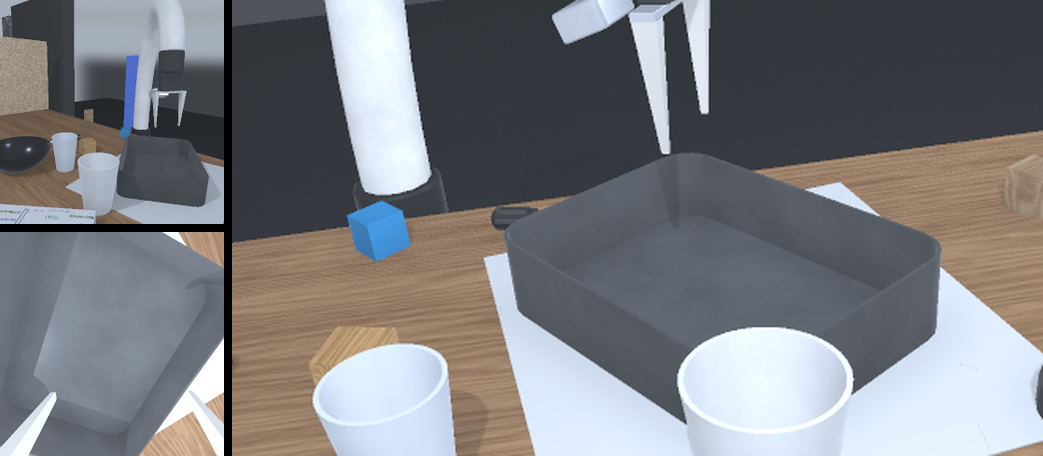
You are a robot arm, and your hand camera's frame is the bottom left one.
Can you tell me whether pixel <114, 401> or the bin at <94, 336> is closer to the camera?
The bin at <94, 336>.
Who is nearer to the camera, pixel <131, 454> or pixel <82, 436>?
Pixel <131, 454>.
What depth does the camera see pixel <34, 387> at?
250mm.
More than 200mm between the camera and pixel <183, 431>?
Yes.
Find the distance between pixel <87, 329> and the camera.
215mm.
